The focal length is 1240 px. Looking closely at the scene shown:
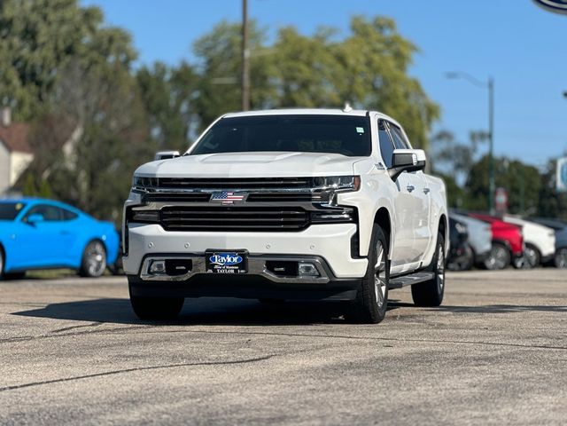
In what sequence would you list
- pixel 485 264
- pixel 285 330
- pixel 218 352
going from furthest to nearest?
pixel 485 264 → pixel 285 330 → pixel 218 352

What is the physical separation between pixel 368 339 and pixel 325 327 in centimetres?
103

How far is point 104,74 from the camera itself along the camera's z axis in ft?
257

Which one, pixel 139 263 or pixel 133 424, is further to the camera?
pixel 139 263

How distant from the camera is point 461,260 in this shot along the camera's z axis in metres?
28.2

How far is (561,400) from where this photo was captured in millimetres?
6602

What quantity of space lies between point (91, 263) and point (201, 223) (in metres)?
12.8

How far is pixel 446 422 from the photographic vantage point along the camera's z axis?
5945 millimetres

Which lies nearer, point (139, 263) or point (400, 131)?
point (139, 263)

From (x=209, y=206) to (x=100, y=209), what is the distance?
1999 inches

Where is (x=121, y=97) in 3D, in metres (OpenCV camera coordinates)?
(-8.51, -6.09, 65.06)

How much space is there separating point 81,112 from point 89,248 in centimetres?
4478

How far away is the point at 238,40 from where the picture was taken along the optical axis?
252ft

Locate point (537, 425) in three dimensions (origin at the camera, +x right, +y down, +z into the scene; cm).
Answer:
(121, 101, 590)

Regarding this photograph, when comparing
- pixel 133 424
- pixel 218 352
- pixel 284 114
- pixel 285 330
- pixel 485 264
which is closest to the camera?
pixel 133 424

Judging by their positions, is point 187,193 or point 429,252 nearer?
point 187,193

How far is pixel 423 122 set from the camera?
241 feet

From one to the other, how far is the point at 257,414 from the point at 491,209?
57711 millimetres

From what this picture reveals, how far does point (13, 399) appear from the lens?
6688mm

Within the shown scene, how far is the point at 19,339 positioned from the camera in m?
9.58

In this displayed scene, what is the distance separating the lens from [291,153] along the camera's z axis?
1088cm

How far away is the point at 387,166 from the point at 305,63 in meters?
63.0

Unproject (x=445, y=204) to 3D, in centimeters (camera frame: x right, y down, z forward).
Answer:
(188, -10, 1434)
